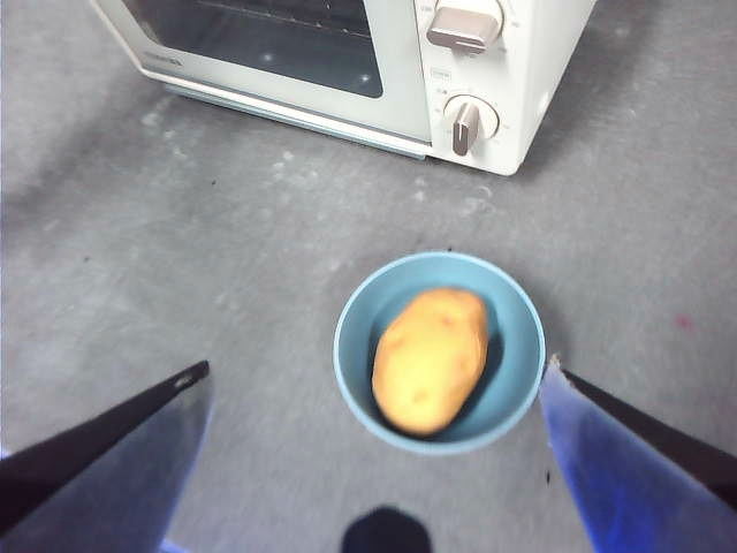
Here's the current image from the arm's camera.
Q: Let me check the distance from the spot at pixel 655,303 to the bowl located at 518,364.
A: 10.8 cm
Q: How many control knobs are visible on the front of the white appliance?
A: Two knobs
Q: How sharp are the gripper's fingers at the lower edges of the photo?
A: Blurred and out of focus
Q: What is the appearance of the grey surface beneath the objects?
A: The grey surface is mottled, with pale patches and a few small dark specks.
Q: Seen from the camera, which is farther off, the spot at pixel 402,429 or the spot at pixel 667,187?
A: the spot at pixel 667,187
